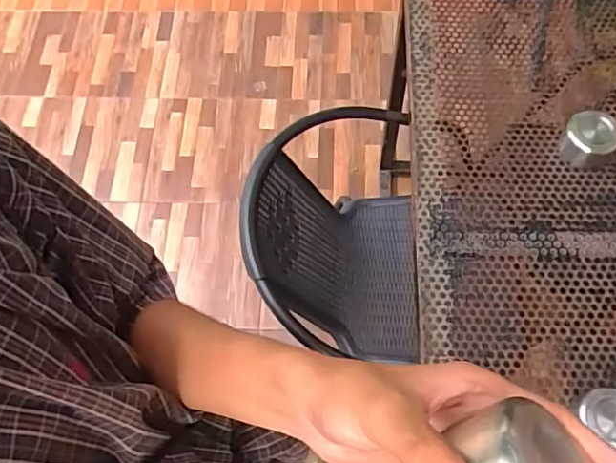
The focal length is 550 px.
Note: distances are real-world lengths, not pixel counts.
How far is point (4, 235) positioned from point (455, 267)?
2.172 ft

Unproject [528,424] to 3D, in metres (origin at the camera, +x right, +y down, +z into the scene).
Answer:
(0.092, 0.080, 0.224)

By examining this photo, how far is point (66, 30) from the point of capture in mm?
2321

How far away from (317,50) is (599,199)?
4.700 feet

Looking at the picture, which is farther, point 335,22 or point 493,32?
point 335,22

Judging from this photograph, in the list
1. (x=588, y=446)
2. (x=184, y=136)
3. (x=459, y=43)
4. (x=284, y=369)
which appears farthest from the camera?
(x=184, y=136)

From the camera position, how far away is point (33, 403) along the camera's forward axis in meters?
0.254

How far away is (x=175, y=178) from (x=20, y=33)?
1136mm

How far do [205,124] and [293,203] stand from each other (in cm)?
107.4

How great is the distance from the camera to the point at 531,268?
81.4 centimetres

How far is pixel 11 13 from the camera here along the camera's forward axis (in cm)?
244.9

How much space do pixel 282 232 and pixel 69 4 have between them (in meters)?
1.957

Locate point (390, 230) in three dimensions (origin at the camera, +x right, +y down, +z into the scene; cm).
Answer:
(19.6, -0.2, 129.9)

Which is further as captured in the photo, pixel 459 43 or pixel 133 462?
pixel 459 43

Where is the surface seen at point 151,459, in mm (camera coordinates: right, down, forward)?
(-101, 147, 351)

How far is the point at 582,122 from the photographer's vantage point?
86.9cm

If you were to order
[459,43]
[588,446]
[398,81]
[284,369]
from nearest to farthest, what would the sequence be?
[588,446] < [284,369] < [459,43] < [398,81]

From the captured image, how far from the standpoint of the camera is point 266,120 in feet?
6.449

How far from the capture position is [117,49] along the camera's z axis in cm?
226.8

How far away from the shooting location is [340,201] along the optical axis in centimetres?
136.4

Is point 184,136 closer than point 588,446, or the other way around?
point 588,446

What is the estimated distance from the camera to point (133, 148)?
1.949m

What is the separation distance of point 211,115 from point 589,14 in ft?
4.335
